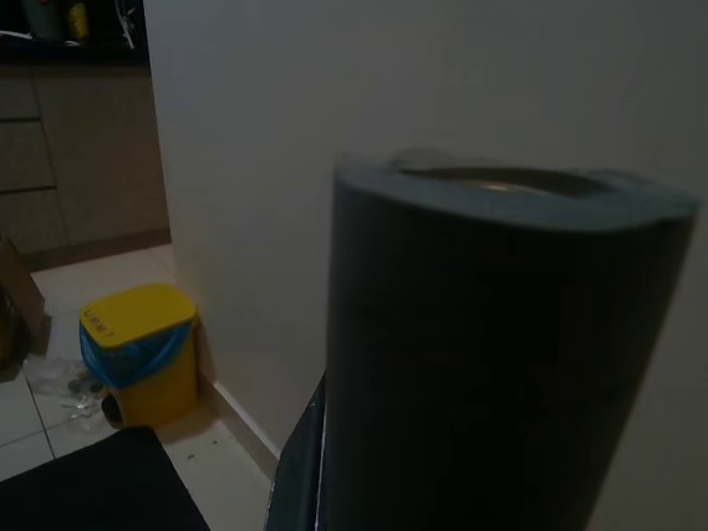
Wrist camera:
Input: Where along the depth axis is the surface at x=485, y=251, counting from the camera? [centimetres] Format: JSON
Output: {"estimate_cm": 7.1}
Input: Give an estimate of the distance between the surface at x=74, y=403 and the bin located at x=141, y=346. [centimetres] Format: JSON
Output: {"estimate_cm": 32.0}
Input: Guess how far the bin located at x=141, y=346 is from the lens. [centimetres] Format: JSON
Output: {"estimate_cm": 103.9}
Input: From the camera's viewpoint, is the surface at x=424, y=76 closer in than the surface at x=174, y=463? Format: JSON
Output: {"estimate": true}
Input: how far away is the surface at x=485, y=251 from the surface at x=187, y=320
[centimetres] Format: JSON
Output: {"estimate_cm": 110.4}
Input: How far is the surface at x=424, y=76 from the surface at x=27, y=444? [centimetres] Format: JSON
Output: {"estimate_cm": 112.3}
